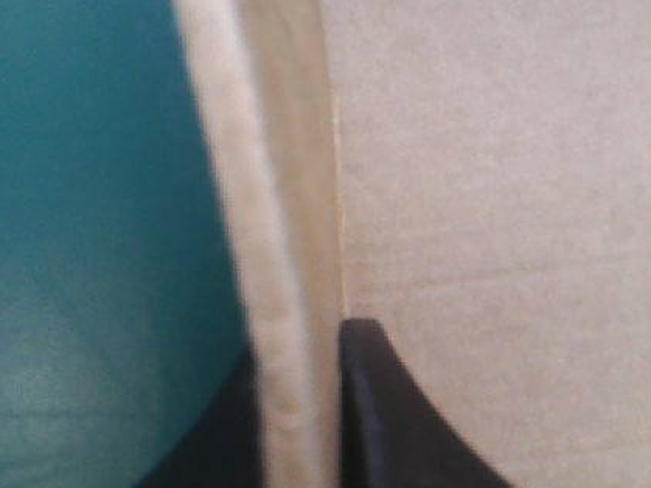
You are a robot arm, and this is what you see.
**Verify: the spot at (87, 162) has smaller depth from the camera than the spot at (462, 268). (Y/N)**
N

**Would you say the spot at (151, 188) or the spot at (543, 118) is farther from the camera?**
the spot at (151, 188)

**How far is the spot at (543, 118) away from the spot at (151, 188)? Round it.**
3 in

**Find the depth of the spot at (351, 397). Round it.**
4 in

